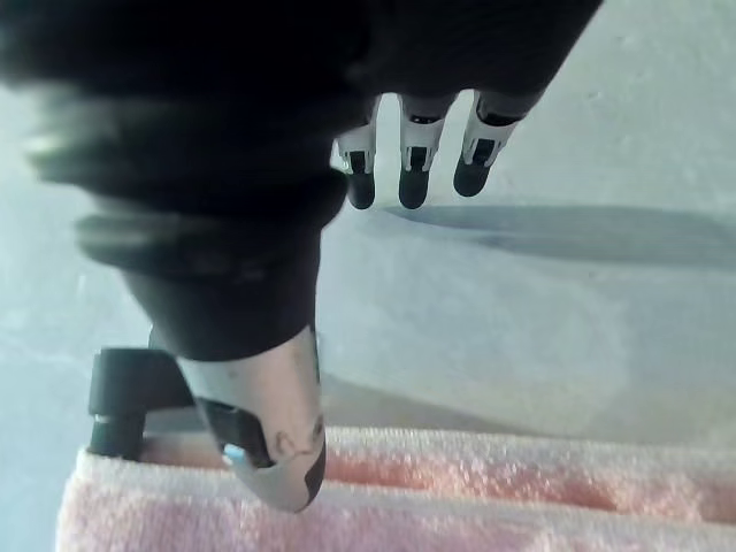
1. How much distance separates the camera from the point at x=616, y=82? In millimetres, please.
187 millimetres
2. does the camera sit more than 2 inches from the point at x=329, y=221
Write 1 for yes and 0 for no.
1
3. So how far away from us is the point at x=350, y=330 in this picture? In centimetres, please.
17.9 centimetres
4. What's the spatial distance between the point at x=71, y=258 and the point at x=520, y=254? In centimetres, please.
28.1 centimetres
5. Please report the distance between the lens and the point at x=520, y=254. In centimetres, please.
17.3 centimetres
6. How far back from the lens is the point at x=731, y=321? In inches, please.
5.8 inches
